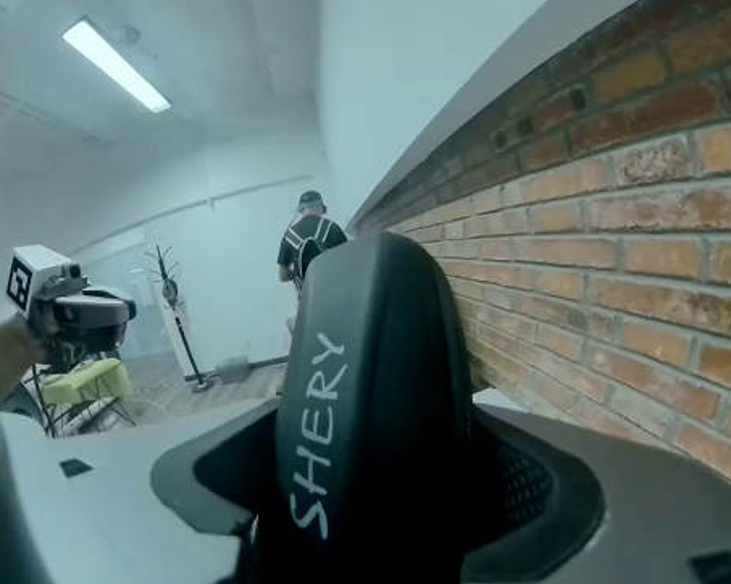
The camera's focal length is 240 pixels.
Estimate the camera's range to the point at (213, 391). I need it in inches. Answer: 95.7 in
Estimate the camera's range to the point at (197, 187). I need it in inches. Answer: 94.5 in
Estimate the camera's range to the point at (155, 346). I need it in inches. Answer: 119.2 in
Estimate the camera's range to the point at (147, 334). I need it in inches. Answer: 116.8 in
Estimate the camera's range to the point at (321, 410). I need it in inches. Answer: 2.8 in
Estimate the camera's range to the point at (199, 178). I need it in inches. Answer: 93.9 in
